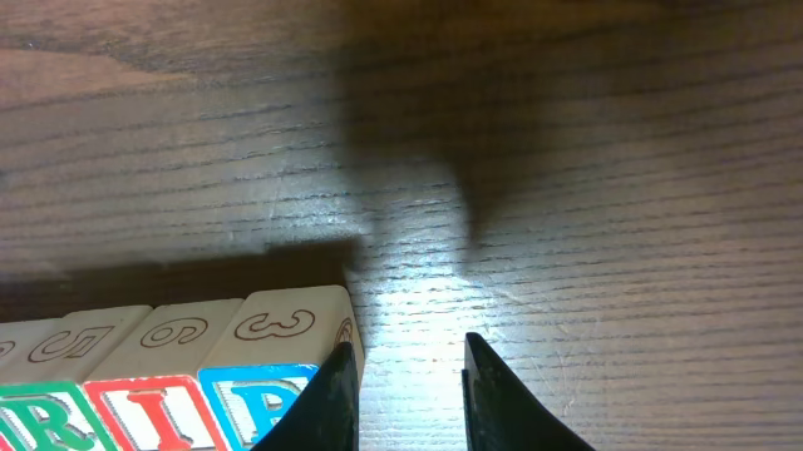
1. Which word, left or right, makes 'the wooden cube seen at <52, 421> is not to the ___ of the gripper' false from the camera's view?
Left.
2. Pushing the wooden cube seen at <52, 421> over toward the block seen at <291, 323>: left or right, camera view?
Right.
